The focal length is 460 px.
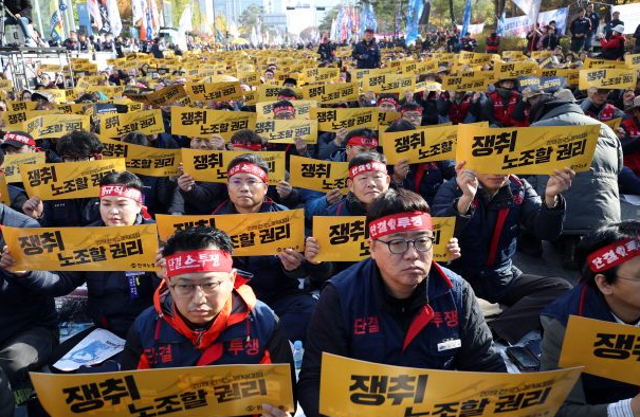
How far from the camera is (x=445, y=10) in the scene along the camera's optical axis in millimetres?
56198

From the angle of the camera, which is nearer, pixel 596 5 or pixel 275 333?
pixel 275 333

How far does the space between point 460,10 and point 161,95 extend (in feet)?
167

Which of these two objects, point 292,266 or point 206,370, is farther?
point 292,266

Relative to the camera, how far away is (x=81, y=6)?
123 feet

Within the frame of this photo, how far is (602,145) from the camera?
4905 mm

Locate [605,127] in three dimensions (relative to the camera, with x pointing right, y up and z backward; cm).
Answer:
(323, 91, -517)

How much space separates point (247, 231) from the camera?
3.44 meters

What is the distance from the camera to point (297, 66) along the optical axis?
16.7 metres

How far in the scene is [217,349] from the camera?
2377mm

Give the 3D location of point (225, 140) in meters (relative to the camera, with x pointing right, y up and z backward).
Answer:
(-1.38, 1.00, -6.69)

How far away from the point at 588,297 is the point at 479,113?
29.2 feet

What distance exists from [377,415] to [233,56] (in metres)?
29.5

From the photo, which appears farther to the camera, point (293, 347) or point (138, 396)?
point (293, 347)

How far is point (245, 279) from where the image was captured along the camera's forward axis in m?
2.65

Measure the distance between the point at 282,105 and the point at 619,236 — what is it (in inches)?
231

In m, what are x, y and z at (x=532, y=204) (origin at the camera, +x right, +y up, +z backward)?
(1.78, 0.03, -3.83)

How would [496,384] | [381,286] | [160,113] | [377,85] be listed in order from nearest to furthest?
[496,384] < [381,286] < [160,113] < [377,85]

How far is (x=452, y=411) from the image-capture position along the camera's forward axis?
1970 mm

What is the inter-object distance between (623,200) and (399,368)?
6.49m

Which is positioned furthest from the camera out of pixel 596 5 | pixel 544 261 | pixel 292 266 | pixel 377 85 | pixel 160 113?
pixel 596 5

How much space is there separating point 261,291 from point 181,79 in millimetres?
10828

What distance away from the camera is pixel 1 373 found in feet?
8.31
